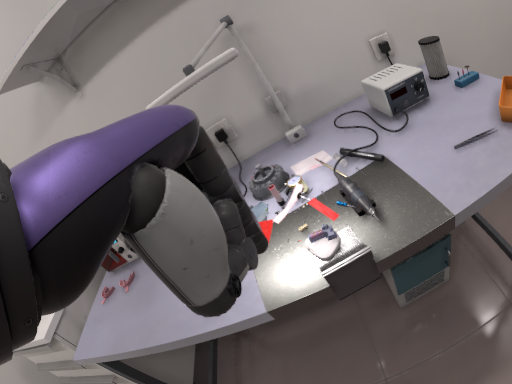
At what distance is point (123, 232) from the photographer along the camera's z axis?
0.425 ft

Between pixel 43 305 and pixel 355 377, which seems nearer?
pixel 43 305

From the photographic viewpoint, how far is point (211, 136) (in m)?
0.899

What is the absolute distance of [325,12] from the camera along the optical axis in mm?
704

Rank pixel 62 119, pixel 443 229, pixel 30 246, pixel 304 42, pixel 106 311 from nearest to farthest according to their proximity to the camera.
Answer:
1. pixel 30 246
2. pixel 443 229
3. pixel 106 311
4. pixel 304 42
5. pixel 62 119

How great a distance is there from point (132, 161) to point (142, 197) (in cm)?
1.8

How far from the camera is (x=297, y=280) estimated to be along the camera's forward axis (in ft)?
1.411

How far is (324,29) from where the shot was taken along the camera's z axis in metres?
0.735

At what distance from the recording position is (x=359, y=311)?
42.22 inches

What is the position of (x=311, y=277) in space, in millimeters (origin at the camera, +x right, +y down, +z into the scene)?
(93, 143, 419)

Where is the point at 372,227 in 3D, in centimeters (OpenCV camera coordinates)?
(20.2, 6.2, 42.5)

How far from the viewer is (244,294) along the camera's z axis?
0.469 metres

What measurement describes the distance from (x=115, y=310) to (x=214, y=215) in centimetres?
72.8

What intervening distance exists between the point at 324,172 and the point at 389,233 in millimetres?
268

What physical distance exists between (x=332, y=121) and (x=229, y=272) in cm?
76.2

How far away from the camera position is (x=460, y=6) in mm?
650

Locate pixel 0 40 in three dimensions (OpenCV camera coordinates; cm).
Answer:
(-105.1, -62.3, 58.2)

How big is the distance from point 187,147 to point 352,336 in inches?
45.67

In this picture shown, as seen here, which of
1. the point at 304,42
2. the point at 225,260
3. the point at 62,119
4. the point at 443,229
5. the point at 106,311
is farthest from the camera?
the point at 62,119

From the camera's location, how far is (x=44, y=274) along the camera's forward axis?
0.225 feet

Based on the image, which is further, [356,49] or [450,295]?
[450,295]

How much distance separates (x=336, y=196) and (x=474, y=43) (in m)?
1.026

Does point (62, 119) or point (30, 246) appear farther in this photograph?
point (62, 119)
